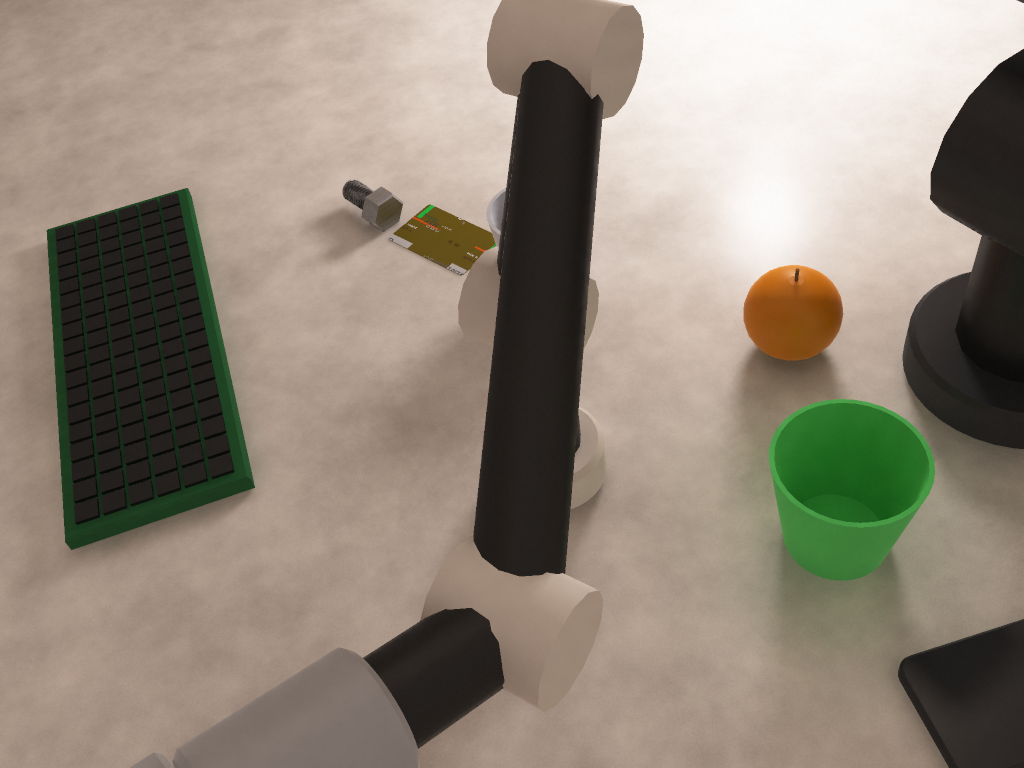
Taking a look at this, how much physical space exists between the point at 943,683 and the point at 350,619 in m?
0.352

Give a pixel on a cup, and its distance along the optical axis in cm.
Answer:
[847, 484], 67.4 cm

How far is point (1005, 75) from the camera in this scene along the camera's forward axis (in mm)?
596

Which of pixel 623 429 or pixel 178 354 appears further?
pixel 178 354

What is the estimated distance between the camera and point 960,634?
615 millimetres

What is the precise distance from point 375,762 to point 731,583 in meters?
0.316

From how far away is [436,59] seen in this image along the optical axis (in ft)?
3.563

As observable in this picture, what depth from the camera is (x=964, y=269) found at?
80.5cm

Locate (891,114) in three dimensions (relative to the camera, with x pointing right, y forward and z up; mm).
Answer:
(337, 939, 239)

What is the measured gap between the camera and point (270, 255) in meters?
0.912

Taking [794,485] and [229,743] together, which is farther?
[794,485]

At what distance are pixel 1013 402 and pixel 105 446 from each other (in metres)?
0.622

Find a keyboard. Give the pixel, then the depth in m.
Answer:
(140, 371), 0.813 m

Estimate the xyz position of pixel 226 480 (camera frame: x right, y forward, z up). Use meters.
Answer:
(-0.199, 0.736, -0.067)

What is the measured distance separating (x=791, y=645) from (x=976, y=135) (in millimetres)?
311

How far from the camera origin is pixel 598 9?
1.685 ft

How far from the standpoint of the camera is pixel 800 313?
0.720 meters

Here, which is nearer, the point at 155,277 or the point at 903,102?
the point at 155,277

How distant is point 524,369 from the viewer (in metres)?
0.477
